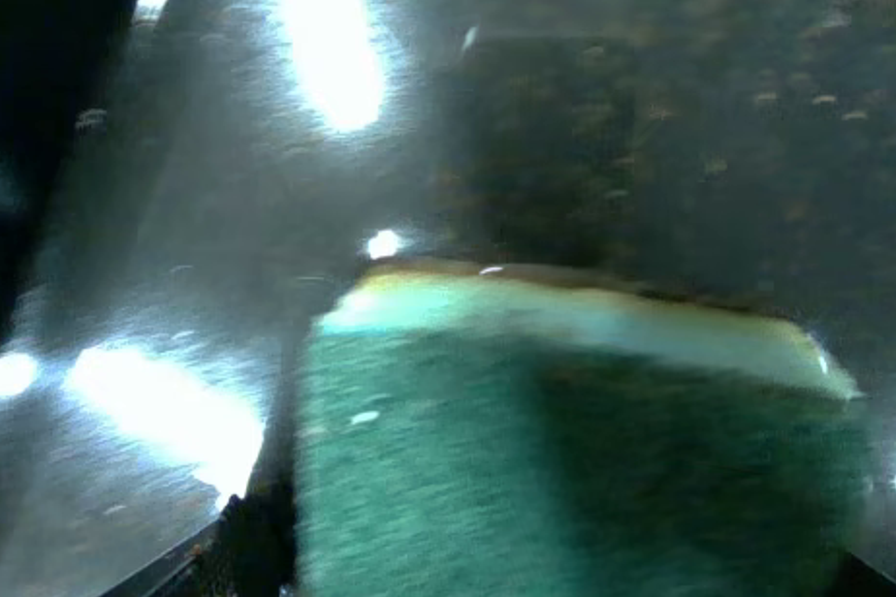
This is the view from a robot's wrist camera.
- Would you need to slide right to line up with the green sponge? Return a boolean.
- True
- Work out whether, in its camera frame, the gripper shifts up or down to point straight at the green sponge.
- Up.
